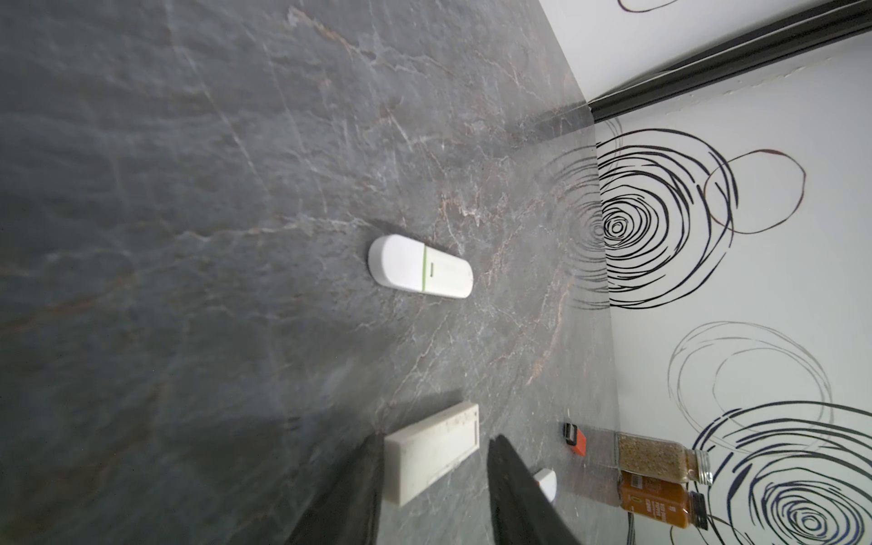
(1) Camera-to-flat white drive at (432, 450) range? (Unit: centimetres) Answer in a sentence.
Solution: I'd say 10.9 centimetres.
(2) up or down in the picture so the gripper points at the flat white drive at (432, 450)
Answer in a sentence.
Solution: Camera frame says down.
